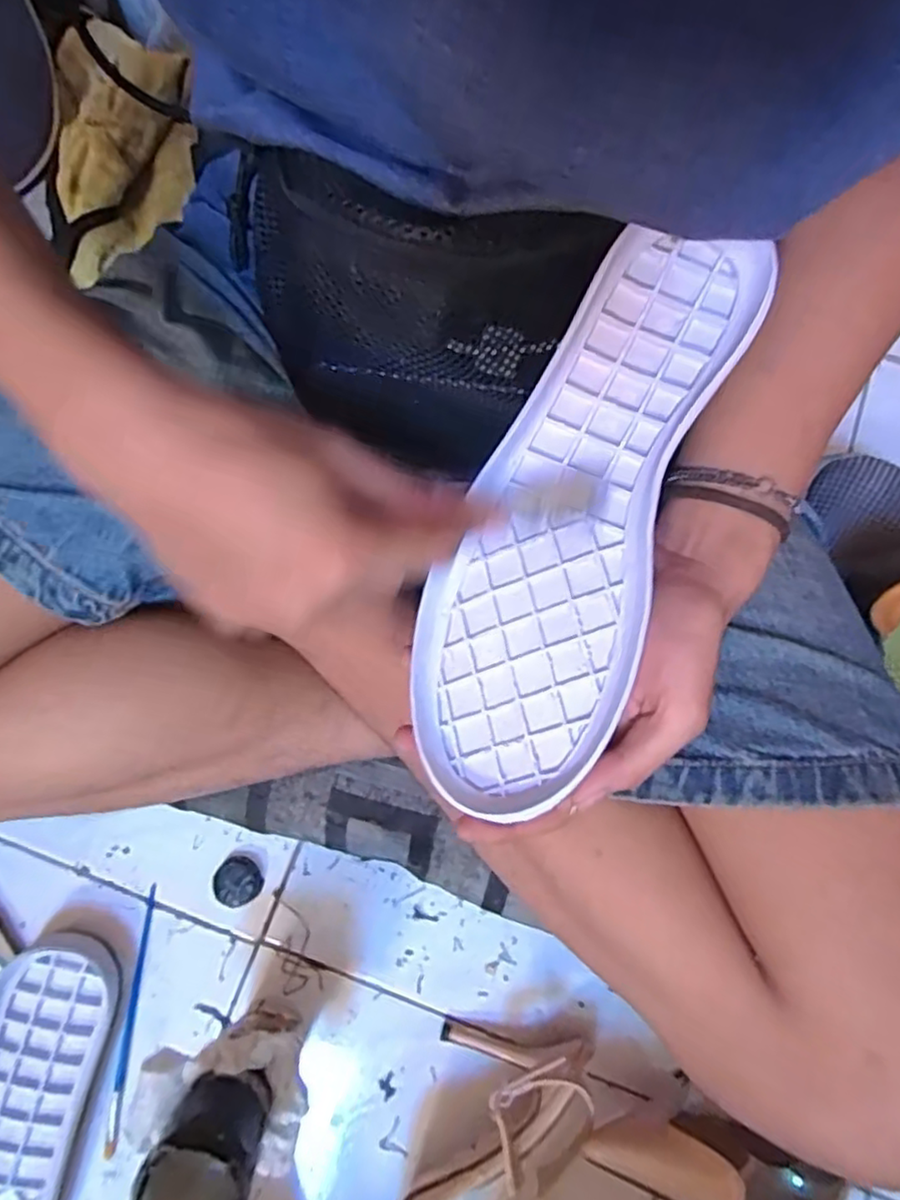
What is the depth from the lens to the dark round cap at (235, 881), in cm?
44.9
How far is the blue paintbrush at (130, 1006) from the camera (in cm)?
43.2
